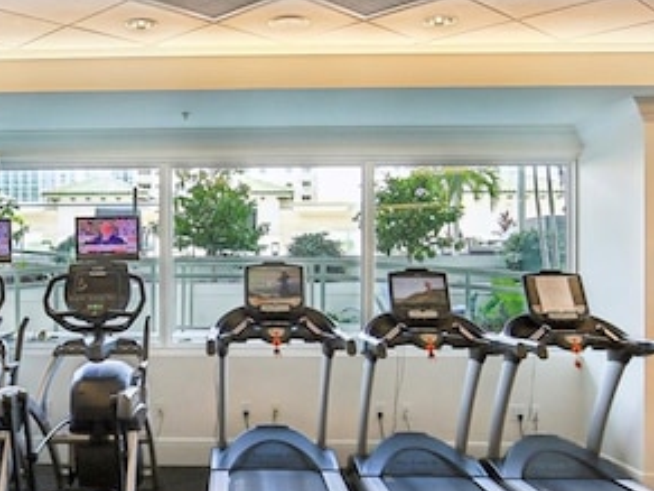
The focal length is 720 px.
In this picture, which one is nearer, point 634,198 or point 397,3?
point 397,3

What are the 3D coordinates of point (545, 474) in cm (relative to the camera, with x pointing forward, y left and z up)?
(504, -146, -157)

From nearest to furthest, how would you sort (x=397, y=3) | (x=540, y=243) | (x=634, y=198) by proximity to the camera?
(x=397, y=3) < (x=634, y=198) < (x=540, y=243)

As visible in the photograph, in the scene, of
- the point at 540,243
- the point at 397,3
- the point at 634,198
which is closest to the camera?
the point at 397,3

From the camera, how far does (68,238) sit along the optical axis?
20.2ft

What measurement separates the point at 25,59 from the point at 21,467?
2784mm

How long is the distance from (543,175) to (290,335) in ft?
10.0

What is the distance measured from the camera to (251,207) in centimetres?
633

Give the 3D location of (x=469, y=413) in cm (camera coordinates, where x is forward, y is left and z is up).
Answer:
(515, -97, -119)

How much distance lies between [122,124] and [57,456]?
2.70 metres

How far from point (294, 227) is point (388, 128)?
1144 mm

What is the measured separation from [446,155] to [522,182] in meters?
0.74

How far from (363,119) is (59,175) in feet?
8.80

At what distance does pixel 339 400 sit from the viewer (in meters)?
6.02

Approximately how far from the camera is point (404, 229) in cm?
651

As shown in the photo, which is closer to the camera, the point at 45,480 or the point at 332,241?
the point at 45,480

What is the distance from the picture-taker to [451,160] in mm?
6535

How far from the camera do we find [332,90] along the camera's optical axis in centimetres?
504

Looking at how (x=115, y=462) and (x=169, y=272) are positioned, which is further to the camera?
(x=169, y=272)

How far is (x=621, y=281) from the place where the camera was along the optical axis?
5727 millimetres

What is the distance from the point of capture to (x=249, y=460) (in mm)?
5010

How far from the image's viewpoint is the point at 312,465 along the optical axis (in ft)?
16.3

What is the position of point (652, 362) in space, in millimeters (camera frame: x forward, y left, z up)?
(5394, -2245, -841)
